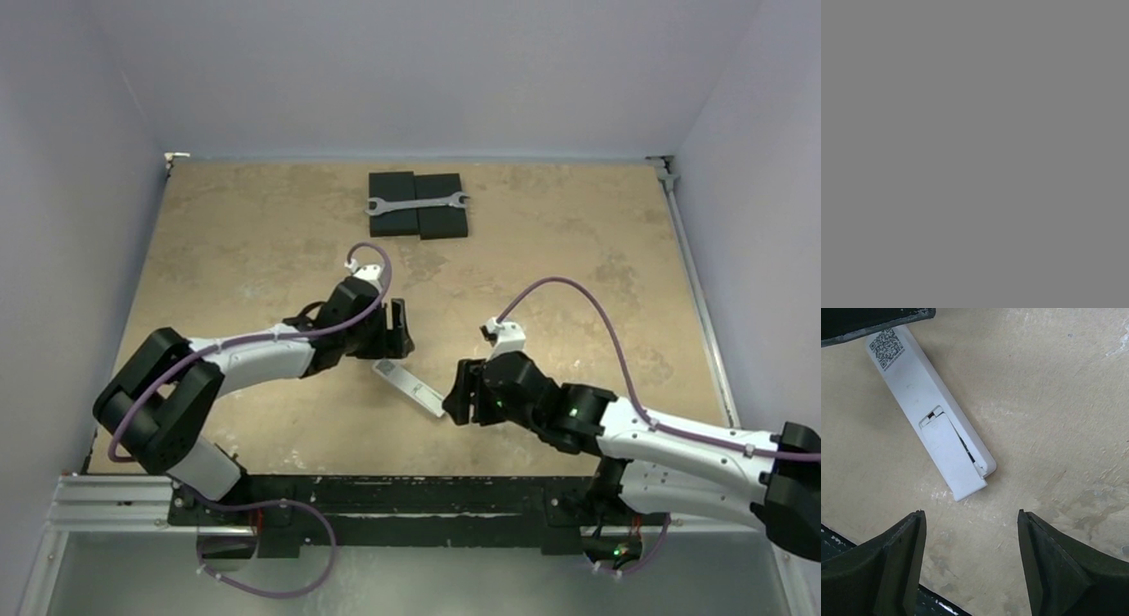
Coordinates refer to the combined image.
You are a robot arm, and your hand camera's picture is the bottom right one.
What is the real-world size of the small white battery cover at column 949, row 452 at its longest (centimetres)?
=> 6 centimeters
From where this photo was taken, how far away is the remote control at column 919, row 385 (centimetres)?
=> 21 centimeters
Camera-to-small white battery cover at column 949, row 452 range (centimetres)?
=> 20 centimeters
